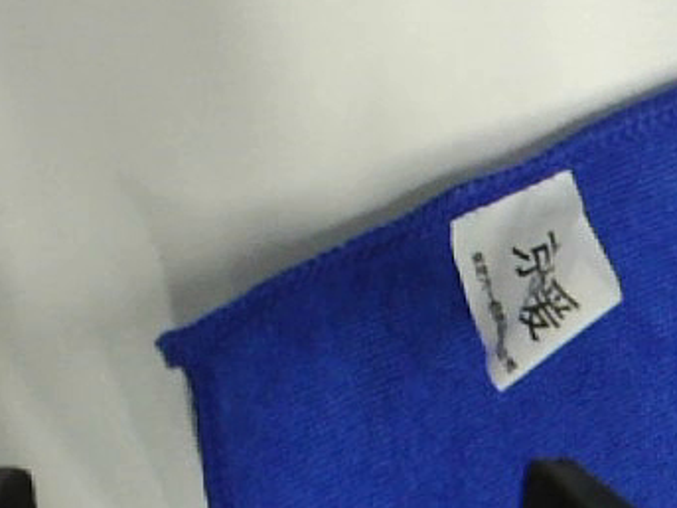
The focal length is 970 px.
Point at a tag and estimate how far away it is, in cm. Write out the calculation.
Location: (539, 277)
Opposite edges: (498, 199), (561, 346)
Size in pixels = √((561 − 498)² + (346 − 199)²) = 160 px
Real size ≈ 2.8 cm
Depth = focal length × real size ÷ size in pixels = 970 × 2.8 ÷ 160 = 17.0 cm
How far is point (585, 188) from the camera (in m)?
0.179
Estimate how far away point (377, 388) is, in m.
0.174
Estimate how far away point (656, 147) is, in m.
0.181
